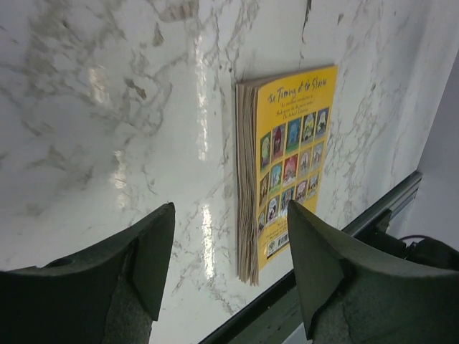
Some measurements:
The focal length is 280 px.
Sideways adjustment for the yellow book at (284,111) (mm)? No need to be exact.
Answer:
44 right
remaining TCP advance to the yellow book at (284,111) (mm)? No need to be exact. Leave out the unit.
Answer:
107
